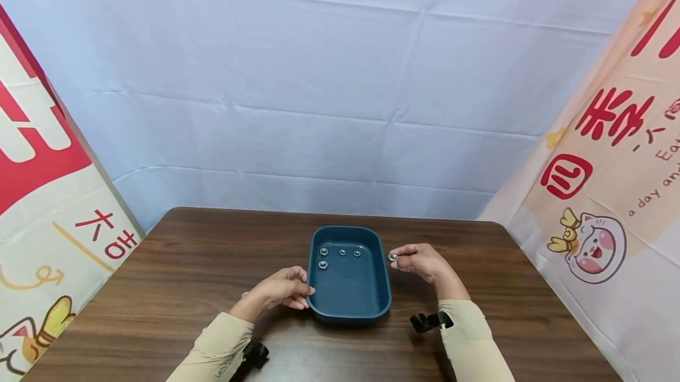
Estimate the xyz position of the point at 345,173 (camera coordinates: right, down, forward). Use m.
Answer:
(0.032, -0.049, 0.671)

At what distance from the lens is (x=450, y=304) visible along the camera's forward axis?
418mm

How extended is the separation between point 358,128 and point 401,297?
43.2 cm

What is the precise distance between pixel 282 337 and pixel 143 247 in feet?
1.476

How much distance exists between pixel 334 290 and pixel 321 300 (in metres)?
0.040

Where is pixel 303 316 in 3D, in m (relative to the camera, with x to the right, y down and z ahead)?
(-0.062, 0.284, 0.516)

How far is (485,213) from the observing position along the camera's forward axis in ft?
2.507

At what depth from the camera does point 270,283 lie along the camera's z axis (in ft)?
1.459

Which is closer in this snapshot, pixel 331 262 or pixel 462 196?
pixel 331 262

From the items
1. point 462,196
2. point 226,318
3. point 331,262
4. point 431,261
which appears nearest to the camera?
point 226,318

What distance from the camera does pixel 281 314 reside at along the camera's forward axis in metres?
0.520

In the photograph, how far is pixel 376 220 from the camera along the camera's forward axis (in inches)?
32.13

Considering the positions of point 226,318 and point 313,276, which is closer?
point 226,318

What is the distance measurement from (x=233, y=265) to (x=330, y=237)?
0.247m

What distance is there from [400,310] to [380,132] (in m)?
0.432

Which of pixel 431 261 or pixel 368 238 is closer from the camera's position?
pixel 431 261

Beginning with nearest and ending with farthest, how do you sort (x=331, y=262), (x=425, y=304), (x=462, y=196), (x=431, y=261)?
(x=431, y=261), (x=425, y=304), (x=331, y=262), (x=462, y=196)

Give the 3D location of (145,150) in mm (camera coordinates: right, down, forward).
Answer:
(-471, -113, 635)

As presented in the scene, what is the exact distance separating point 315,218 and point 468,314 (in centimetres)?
48.8

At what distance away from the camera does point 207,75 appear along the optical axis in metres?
0.508

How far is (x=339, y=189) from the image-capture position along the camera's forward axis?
70.9cm

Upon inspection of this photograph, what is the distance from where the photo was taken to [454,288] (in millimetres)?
426

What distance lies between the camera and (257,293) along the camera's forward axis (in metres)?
0.426
